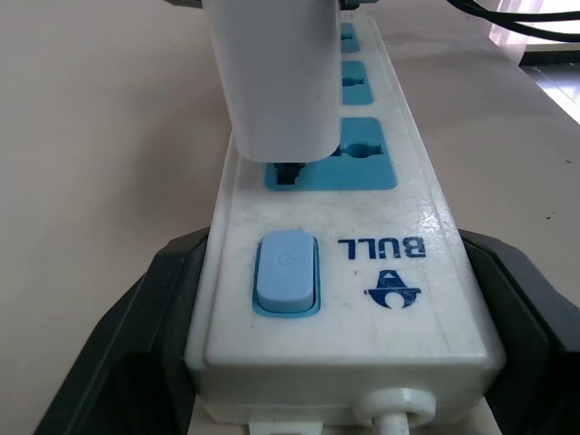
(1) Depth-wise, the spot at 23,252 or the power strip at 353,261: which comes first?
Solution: power strip at 353,261
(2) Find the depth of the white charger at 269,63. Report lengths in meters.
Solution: 0.070
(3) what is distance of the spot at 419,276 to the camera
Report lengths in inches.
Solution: 3.1
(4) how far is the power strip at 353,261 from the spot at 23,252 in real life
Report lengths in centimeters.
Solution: 10.6
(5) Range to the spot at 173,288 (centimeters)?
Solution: 7.3
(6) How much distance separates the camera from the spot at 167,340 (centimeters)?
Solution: 6.4
